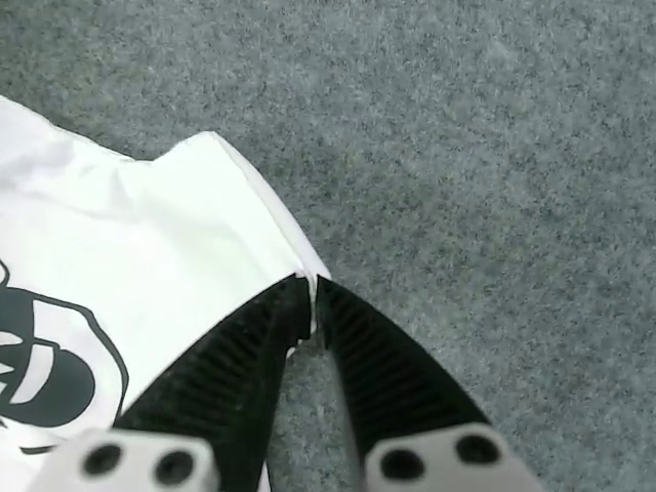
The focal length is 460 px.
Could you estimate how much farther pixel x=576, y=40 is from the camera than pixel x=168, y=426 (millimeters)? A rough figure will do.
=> 156 millimeters
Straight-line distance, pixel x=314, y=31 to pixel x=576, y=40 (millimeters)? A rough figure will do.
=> 135 millimeters
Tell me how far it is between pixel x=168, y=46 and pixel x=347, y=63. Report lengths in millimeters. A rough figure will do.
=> 85 millimeters
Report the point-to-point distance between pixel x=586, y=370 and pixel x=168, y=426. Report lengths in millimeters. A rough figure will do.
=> 253 millimeters
